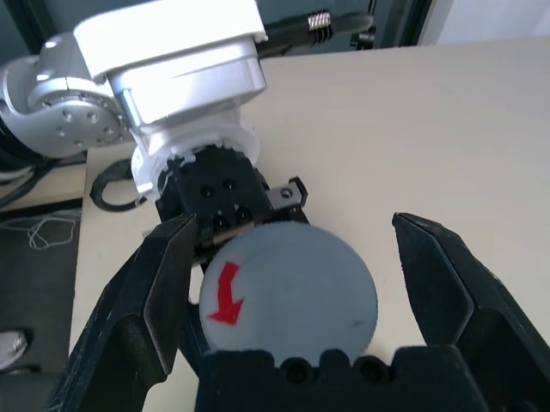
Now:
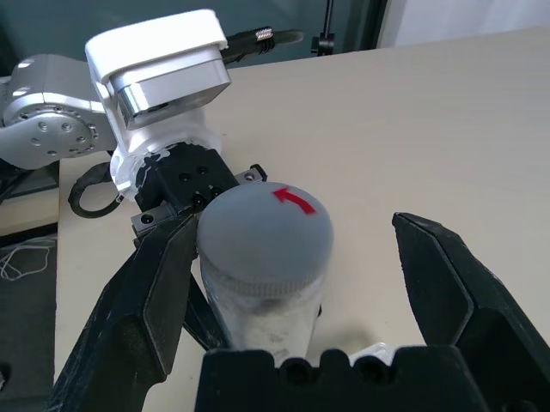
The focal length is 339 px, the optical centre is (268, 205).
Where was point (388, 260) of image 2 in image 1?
hidden
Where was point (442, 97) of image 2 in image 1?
[486, 104]
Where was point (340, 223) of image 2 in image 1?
[367, 232]
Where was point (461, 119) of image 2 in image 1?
[505, 130]
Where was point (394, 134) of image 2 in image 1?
[432, 141]
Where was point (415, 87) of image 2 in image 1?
[458, 91]
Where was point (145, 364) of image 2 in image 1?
on the gripper
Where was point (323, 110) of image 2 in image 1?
[358, 109]
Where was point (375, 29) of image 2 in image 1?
[418, 24]
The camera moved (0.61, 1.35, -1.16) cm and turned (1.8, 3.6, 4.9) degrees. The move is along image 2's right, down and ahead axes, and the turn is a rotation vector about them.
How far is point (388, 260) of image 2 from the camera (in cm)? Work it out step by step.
Same point in image 1: hidden, so can't triangulate
Depth by eye ≈ 37.7 cm
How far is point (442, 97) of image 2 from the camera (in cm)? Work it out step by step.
Same point in image 1: (486, 104)
Lens distortion: small
Corrected for the turn = (486, 104) rotated by (-1.8, -3.6, -4.9) degrees = (447, 102)
Parallax in x = 447 − 442 = 5 px, too small to triangulate
Depth by eye ≈ 66.1 cm
